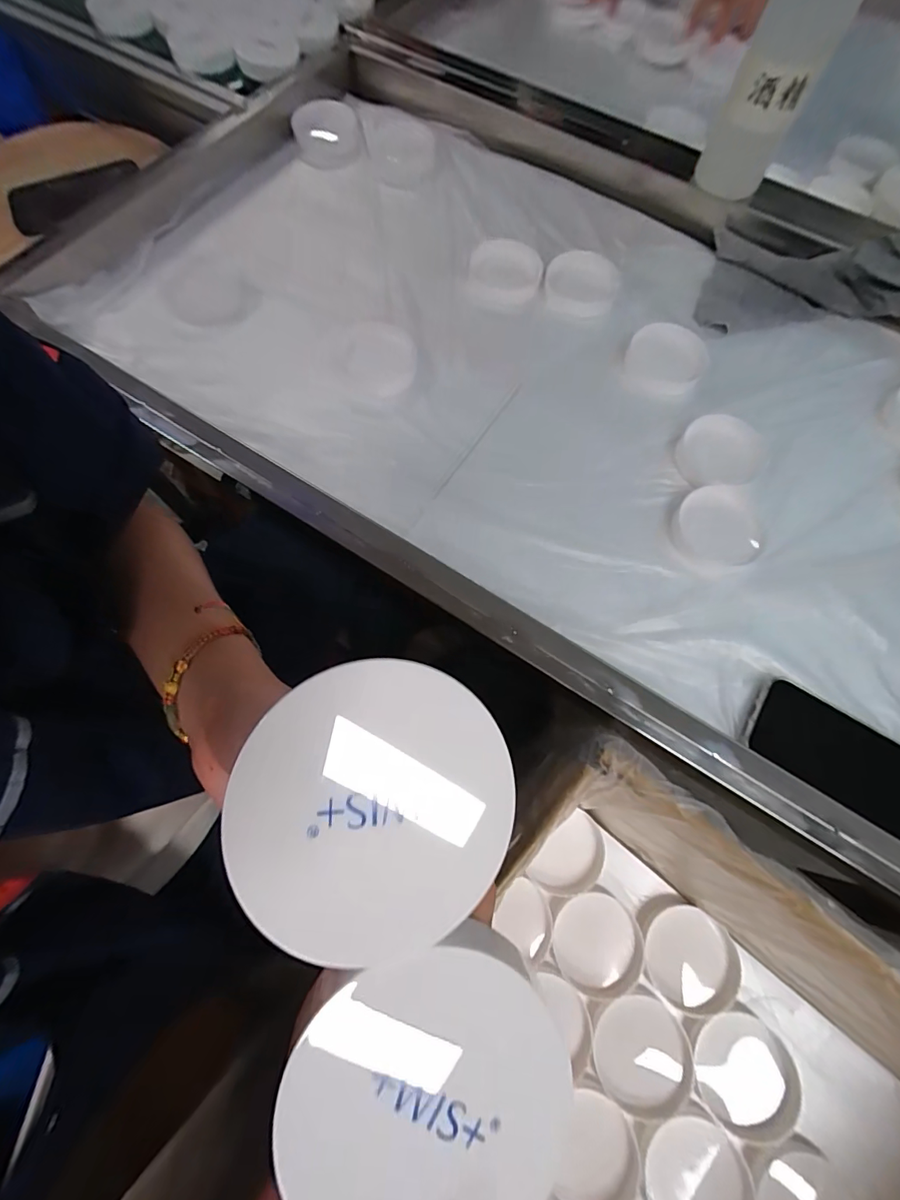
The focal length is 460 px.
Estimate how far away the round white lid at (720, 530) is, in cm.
39.8
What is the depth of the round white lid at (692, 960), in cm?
40.2
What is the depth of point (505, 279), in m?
0.477
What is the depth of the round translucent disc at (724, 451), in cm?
42.4
